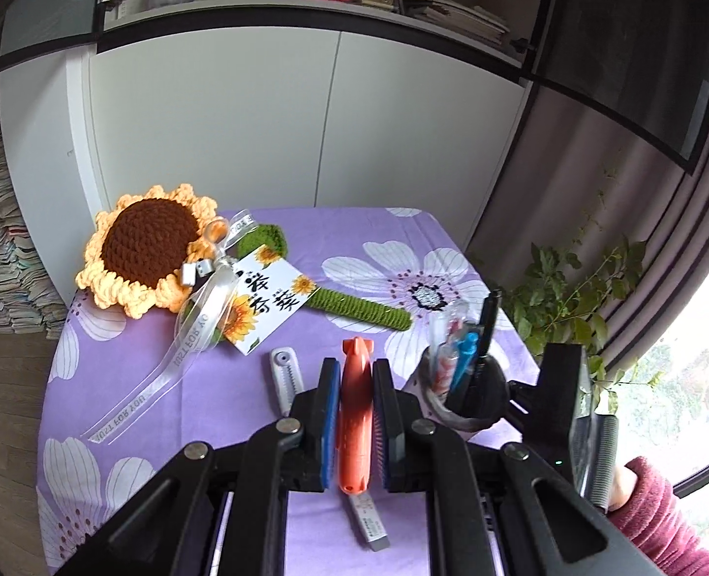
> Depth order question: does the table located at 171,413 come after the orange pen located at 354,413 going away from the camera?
yes
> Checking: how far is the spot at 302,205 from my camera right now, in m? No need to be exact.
0.73 m, roughly.
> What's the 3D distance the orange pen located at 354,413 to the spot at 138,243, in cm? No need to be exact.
Roughly 30 cm in a straight line.
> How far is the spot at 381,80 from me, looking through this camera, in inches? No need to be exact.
Maybe 21 in.
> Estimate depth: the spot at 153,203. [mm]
Approximately 297 mm.
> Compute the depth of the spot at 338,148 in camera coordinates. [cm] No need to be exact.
Looks like 64 cm.
